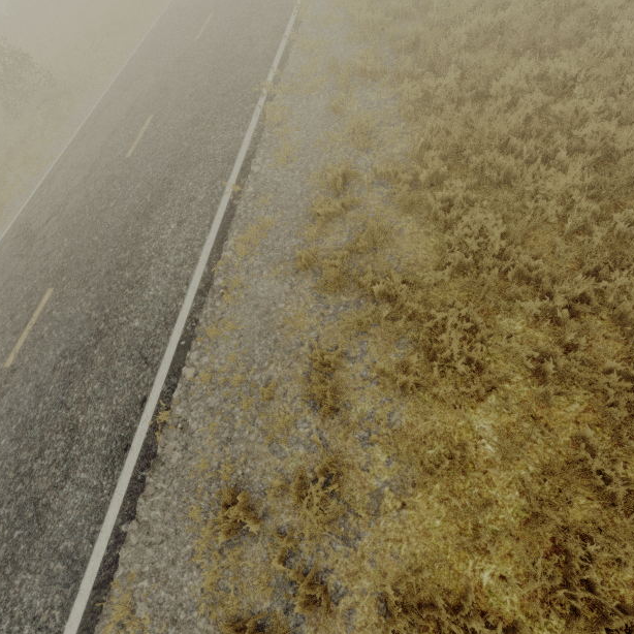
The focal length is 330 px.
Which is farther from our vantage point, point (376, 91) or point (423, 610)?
point (376, 91)

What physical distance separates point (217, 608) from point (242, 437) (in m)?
1.79

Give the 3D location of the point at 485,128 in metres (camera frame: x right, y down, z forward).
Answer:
(2.66, -2.97, 5.17)

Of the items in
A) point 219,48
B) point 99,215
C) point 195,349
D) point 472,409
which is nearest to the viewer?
point 472,409

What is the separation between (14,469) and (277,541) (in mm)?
4467

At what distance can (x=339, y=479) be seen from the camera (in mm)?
3993

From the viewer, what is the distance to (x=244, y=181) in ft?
23.4

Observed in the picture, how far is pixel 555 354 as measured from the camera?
12.6 ft

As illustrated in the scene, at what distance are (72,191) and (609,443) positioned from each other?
39.5 ft

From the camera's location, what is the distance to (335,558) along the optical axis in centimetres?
366

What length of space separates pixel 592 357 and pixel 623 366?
0.91 ft

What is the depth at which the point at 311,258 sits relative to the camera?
5472 millimetres

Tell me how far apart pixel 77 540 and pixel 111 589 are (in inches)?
31.0

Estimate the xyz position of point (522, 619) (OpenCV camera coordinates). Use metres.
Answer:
(1.94, 2.85, 3.15)

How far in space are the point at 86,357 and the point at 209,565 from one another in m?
4.05

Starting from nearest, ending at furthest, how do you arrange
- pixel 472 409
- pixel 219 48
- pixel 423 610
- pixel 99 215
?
pixel 423 610
pixel 472 409
pixel 99 215
pixel 219 48

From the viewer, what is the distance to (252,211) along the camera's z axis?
264 inches

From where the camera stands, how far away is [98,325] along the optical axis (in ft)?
20.2

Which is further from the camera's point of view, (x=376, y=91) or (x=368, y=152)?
(x=376, y=91)

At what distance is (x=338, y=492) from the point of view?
3.81 metres

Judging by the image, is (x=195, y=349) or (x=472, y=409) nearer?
(x=472, y=409)

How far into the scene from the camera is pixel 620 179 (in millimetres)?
4419

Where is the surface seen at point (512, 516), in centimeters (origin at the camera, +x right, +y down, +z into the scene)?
(206, 210, 351)
